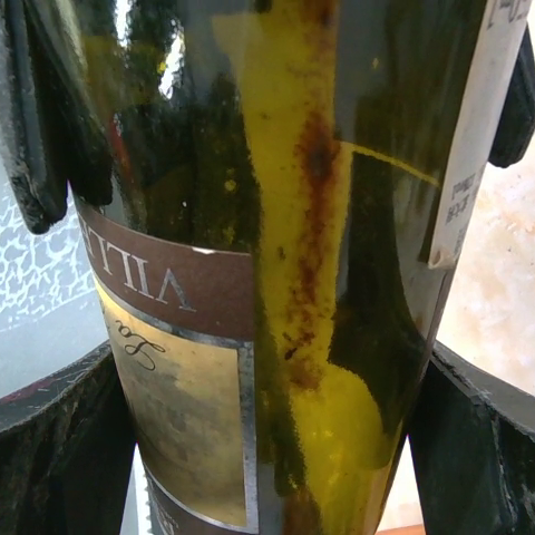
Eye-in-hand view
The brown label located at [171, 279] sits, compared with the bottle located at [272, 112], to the left in the photo.
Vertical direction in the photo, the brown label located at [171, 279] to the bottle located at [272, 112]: up.
